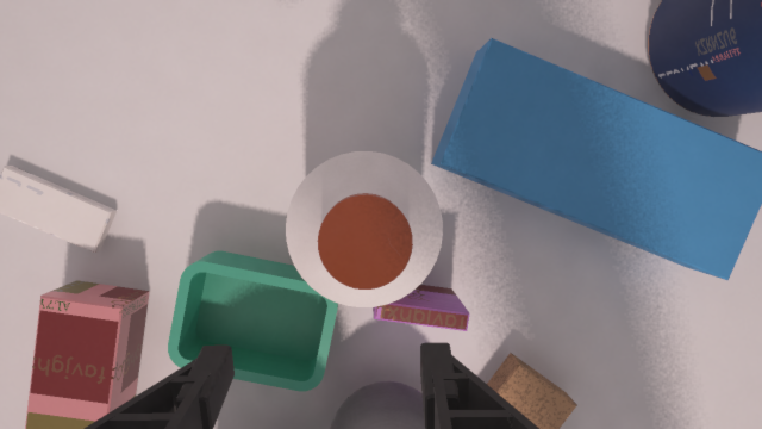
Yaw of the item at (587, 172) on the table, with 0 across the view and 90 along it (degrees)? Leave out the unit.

22

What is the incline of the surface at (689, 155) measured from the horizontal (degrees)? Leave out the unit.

0

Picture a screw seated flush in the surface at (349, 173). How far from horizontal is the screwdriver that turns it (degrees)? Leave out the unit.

34

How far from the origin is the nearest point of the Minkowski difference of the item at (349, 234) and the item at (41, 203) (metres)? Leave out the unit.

0.095

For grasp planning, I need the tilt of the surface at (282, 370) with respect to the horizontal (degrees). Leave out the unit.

90

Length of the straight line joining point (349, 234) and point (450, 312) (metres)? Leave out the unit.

0.091

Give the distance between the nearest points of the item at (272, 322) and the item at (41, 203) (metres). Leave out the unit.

0.049

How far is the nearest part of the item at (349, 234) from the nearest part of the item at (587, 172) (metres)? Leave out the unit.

0.013

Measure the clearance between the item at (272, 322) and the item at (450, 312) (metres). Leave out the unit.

0.016

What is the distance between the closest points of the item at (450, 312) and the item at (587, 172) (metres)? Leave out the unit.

0.055

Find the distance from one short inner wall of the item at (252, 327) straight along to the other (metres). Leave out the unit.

0.063

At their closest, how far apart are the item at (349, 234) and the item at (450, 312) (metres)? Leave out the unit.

0.005

